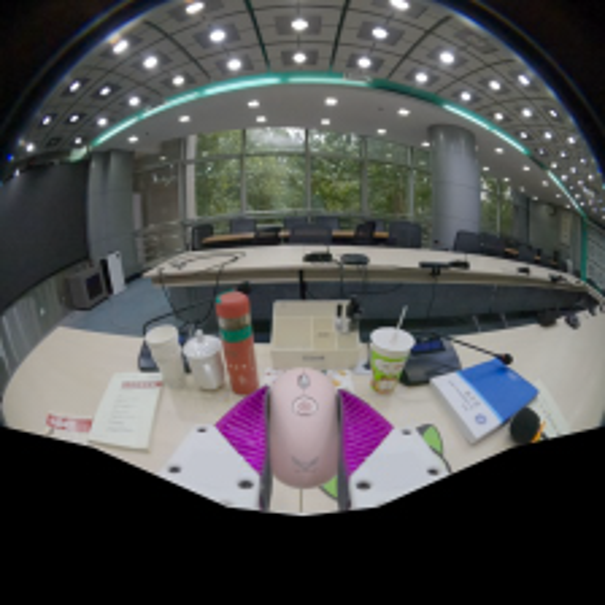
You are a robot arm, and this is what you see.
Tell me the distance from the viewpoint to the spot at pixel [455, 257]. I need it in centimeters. 200.9 cm
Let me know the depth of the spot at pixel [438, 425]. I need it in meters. 0.364 m
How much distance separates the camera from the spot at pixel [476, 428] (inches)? 11.9 in
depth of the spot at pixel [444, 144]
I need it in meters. 2.832 m
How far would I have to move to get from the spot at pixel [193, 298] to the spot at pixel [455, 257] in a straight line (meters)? 2.536 m
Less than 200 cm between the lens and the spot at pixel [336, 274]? yes
